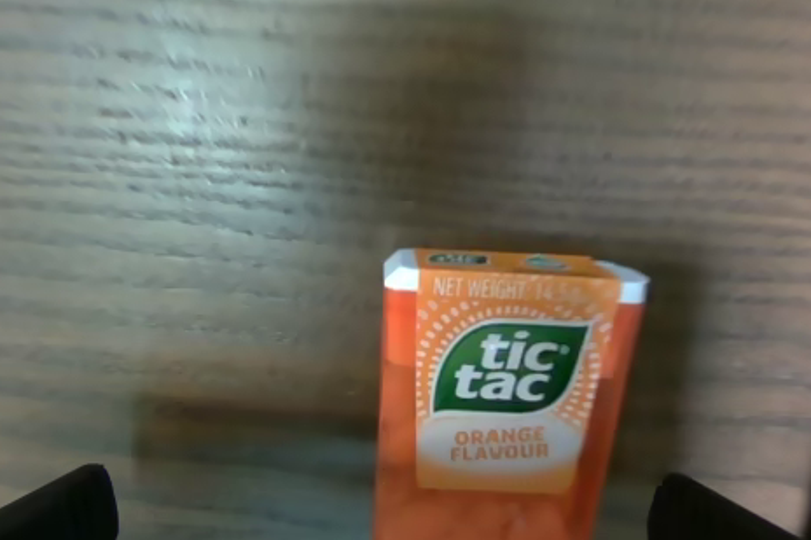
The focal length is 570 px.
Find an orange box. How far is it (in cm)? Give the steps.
Position in the image: (509, 324)
Opposite edges: (379, 429), (611, 439)
Size in the image = √((611 − 379)² + (439 − 429)²) = 232 px
Actual size ≈ 3.5 cm
Depth = focal length × actual size ÷ size in the image = 570 × 3.5 ÷ 232 = 8.6 cm
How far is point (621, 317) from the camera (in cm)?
7.9
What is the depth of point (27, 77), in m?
0.089
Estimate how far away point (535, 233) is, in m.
0.097
